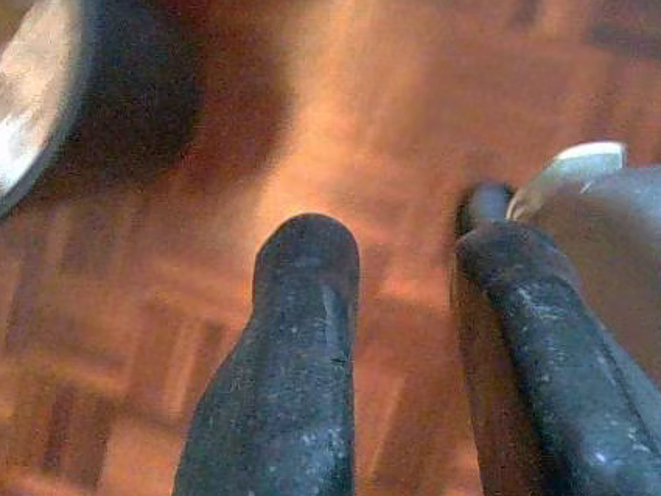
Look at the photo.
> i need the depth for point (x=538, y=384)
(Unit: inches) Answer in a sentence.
I'd estimate 2.4 inches.
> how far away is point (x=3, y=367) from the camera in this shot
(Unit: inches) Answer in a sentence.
The camera is 28.6 inches from point (x=3, y=367).
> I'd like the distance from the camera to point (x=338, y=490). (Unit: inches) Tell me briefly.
Roughly 2.2 inches from the viewpoint.
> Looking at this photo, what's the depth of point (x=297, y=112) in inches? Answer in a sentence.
It's roughly 24.1 inches from the lens.
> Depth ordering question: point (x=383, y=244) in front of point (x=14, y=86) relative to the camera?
nope
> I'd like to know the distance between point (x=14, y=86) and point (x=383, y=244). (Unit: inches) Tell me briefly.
14.0 inches
